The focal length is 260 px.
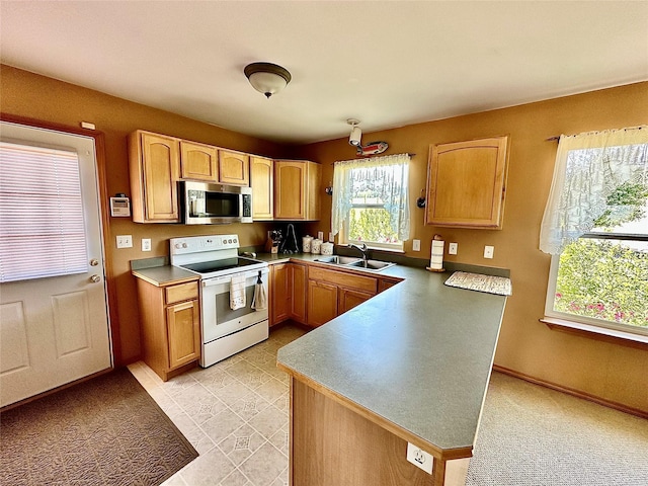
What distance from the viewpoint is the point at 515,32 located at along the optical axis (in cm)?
135

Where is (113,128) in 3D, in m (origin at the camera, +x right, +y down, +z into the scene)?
(-1.80, -0.99, 2.24)

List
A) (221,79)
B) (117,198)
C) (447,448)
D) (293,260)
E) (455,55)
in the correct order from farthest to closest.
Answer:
(293,260), (117,198), (221,79), (455,55), (447,448)

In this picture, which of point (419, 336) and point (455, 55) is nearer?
point (419, 336)

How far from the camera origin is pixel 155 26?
1.35 m

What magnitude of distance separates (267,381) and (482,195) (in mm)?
2407

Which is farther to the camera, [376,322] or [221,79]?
[221,79]

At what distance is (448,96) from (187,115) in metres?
2.46

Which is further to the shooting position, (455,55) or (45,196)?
(45,196)

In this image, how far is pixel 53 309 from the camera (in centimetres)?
206

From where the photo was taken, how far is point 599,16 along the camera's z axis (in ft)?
4.01

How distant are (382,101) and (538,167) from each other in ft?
4.60

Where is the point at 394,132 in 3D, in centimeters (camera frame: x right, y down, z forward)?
(78, -124, 291)

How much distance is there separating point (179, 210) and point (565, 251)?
3.37m

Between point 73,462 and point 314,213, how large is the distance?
293cm

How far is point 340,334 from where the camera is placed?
1.27 m

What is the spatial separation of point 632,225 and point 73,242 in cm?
425

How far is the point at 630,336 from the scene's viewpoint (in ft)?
6.25

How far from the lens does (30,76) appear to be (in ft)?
6.02

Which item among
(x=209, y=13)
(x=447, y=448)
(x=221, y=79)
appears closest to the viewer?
(x=447, y=448)

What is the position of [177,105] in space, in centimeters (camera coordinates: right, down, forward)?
(-135, -127, 241)

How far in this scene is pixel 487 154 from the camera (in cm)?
212

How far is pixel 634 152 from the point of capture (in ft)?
5.85
